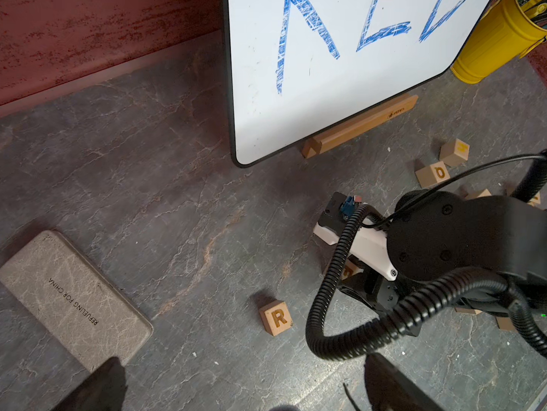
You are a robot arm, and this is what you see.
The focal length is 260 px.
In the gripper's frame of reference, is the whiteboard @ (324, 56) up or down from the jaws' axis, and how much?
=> up by 0.113 m
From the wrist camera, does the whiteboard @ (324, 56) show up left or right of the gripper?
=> right
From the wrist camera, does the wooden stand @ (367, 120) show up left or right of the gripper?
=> right
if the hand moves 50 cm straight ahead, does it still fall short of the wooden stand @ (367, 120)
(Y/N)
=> N
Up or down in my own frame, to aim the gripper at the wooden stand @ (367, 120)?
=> up
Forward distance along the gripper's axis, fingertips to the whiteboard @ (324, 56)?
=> about 0.248 m
